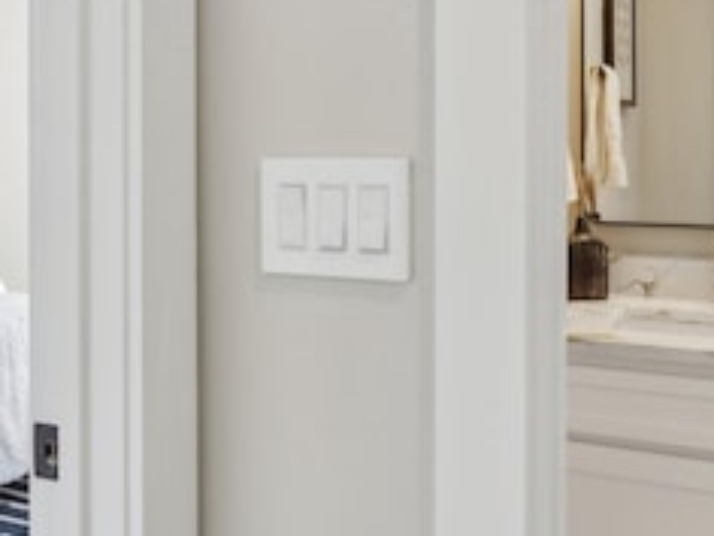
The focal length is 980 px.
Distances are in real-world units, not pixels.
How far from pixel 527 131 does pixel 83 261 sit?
420 millimetres

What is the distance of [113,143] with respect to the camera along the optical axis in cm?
89

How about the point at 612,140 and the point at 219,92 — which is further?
the point at 612,140

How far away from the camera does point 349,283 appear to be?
93 centimetres

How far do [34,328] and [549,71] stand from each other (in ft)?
1.76

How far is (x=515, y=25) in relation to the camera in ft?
2.70

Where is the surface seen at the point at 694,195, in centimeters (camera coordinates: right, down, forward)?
(85, -19, 245)

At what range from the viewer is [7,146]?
472 cm

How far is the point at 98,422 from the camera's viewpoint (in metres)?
0.93

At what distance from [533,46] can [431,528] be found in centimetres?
44

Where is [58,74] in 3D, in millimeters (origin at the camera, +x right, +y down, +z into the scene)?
(-275, -181, 899)

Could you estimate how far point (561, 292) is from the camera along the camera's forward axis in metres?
0.91

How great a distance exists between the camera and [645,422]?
2041 mm

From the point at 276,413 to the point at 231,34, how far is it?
0.37 m

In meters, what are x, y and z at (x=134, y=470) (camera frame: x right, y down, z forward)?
(-0.20, 0.18, 0.93)

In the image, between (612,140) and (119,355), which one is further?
(612,140)

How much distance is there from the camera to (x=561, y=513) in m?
0.93

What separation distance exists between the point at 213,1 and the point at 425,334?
1.26ft

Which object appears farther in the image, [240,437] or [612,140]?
[612,140]

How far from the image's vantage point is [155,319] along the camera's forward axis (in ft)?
3.03

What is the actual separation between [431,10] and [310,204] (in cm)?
22
